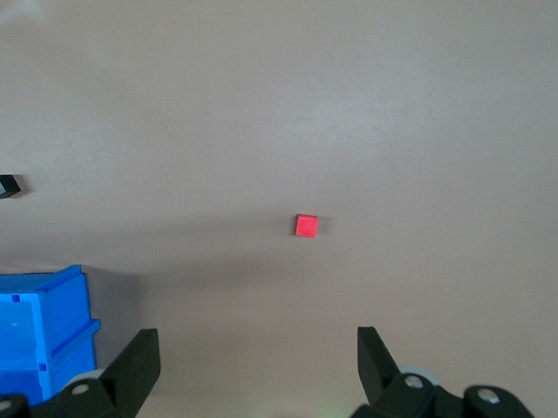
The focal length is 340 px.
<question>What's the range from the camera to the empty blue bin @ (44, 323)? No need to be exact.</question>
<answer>525 millimetres</answer>
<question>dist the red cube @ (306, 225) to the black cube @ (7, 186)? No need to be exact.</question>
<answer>568 millimetres</answer>
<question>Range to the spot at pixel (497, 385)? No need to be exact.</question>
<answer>670 millimetres</answer>
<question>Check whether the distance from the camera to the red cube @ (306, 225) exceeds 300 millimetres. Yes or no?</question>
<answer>yes</answer>
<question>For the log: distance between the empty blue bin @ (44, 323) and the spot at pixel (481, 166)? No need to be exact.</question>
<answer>788 millimetres</answer>
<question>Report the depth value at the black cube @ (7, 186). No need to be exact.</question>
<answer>632 millimetres</answer>
